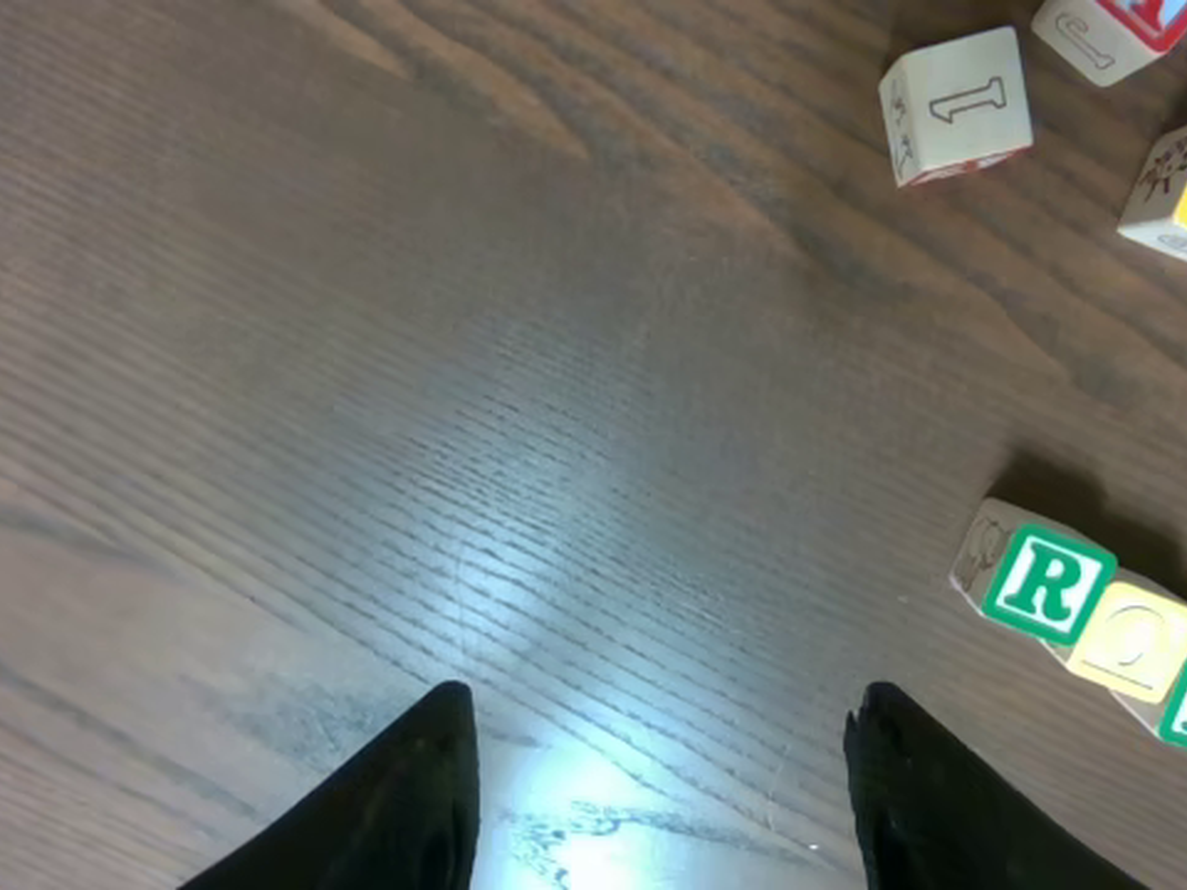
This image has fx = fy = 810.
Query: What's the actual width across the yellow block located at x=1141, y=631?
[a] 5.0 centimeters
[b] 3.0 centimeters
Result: b
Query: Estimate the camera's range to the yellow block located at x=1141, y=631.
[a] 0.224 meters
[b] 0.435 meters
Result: a
